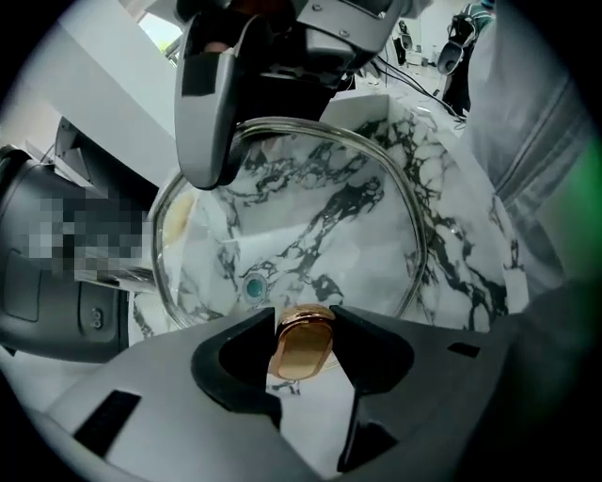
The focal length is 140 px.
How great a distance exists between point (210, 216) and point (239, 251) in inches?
4.04

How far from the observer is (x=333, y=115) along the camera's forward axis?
0.500 feet

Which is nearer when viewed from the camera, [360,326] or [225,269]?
[360,326]

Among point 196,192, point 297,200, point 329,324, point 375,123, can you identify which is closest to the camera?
point 329,324

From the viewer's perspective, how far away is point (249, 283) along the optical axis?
0.273 metres

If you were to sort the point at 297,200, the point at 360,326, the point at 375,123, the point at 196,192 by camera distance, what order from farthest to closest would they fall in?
the point at 297,200 > the point at 196,192 > the point at 375,123 > the point at 360,326

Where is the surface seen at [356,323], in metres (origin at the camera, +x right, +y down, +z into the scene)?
(0.029, 0.043, 0.064)

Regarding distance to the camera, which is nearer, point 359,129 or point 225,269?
point 359,129

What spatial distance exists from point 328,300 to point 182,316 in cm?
22.2

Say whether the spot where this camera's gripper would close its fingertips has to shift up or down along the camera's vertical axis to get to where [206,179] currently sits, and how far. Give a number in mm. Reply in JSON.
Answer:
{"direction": "up", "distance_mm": 92}

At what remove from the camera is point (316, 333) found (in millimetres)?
81

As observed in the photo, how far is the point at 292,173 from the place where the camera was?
0.254 m

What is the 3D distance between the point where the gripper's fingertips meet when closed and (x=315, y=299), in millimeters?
125

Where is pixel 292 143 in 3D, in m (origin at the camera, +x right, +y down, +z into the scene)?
(-0.011, -0.148, 0.194)

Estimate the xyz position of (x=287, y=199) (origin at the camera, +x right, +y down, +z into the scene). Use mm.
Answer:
(-26, -90, 308)

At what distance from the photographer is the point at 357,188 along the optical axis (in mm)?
264

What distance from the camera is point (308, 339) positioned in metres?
0.081

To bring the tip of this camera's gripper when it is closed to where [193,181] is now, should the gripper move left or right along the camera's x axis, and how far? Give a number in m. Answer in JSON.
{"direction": "left", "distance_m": 0.079}

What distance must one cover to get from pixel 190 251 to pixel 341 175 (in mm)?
298

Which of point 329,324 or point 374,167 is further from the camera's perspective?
point 374,167

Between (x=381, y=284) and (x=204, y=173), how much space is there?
0.825 ft

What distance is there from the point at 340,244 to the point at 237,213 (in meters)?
0.238

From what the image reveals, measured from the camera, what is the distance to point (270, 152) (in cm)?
20.6

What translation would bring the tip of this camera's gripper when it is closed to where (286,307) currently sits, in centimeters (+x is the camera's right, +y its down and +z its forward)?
(-3.0, 6.6, 12.5)

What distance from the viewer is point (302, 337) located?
8.1 cm

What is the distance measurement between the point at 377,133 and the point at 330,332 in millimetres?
259

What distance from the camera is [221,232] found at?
259 millimetres
